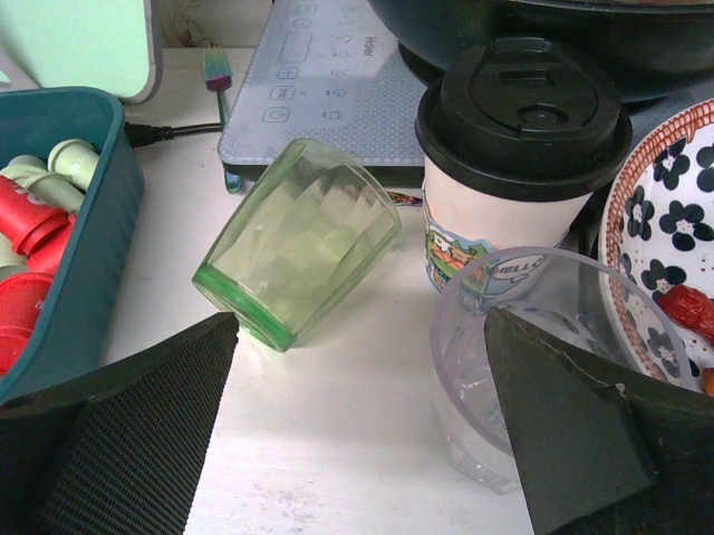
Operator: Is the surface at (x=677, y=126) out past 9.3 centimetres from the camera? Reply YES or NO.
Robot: YES
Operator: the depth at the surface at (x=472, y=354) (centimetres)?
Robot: Its depth is about 23.9 centimetres.
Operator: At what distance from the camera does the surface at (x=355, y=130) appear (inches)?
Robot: Roughly 11.1 inches.
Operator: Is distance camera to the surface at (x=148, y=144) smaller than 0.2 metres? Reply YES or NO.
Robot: NO
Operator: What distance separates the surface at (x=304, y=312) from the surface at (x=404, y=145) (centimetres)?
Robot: Roughly 12.6 centimetres.
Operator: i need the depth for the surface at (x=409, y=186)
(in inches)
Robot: The surface at (x=409, y=186) sits about 11.2 inches away.
